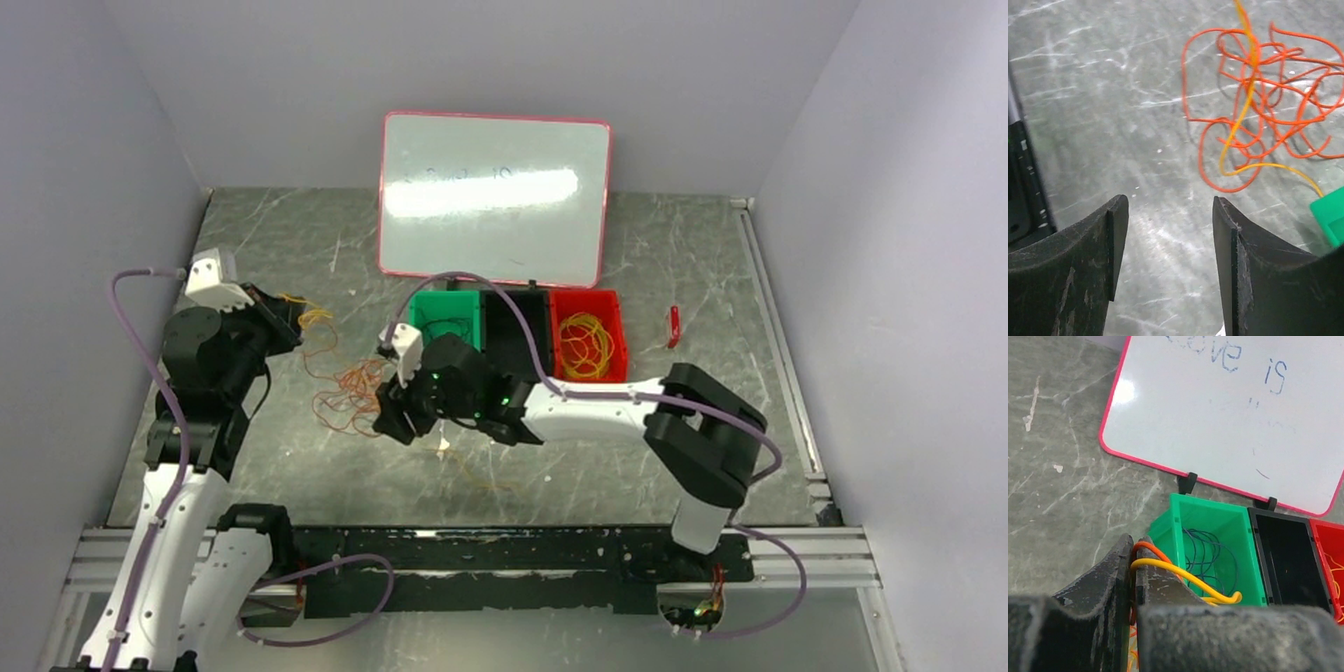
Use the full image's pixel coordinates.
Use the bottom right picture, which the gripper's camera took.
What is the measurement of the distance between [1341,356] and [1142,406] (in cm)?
33.2

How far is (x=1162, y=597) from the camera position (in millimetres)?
80

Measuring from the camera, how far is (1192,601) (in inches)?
2.96

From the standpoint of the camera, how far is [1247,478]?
0.531 meters

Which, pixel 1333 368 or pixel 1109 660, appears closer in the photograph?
pixel 1109 660

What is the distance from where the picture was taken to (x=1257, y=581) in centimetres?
40.8

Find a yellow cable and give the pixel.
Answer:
[1164,565]

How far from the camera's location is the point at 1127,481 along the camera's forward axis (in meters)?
0.469

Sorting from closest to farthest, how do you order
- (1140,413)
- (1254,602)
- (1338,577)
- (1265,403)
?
(1254,602)
(1140,413)
(1265,403)
(1338,577)

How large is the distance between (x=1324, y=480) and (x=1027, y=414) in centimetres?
48.3

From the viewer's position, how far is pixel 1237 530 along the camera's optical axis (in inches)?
17.63

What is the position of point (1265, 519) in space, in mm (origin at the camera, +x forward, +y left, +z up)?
(472, -124, -22)

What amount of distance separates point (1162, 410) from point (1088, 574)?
15.77 inches

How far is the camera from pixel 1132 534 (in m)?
0.437

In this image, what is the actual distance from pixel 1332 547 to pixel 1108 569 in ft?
1.866

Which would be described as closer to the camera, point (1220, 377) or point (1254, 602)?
point (1254, 602)

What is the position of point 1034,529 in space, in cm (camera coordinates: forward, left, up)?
(37.2, 16.6, -2.9)

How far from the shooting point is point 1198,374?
470mm
